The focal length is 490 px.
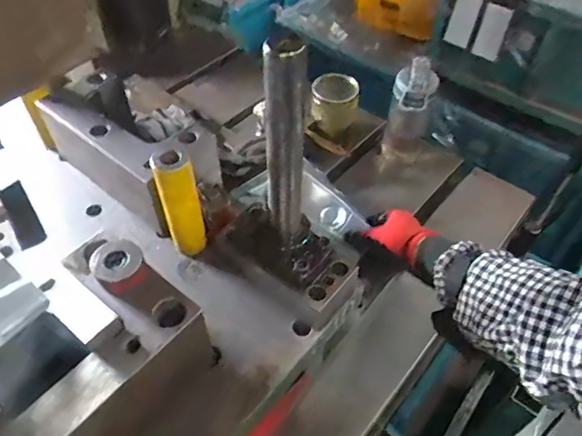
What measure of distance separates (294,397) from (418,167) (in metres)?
0.52

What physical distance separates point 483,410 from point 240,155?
2.243ft

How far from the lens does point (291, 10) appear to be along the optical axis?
208.4cm

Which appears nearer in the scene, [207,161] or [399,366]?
[207,161]

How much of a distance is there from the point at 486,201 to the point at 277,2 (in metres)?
1.55

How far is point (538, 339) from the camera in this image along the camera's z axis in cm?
40.3

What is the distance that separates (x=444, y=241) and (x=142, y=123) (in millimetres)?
529

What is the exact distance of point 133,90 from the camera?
0.98 metres

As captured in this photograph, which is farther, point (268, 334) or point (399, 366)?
point (399, 366)

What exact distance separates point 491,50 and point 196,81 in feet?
4.13

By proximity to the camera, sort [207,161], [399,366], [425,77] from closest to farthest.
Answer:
[207,161], [425,77], [399,366]

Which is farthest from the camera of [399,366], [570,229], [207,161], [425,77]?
[570,229]

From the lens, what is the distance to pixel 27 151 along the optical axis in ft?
2.30

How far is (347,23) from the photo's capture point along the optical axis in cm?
206.2

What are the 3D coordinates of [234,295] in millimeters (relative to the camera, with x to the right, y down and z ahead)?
(-64, 87, 548)

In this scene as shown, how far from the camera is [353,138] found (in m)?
0.89

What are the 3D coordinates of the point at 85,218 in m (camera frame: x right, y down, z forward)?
(-0.265, 0.000, 0.629)

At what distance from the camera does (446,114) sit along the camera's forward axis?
1687 millimetres

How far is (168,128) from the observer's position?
2.674 ft

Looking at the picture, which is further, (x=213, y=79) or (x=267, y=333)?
(x=213, y=79)

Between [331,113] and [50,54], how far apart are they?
25.49 inches

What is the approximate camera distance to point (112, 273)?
0.42 meters

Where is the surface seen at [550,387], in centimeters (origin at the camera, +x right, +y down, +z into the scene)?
(20.0, 13.1, 37.5)
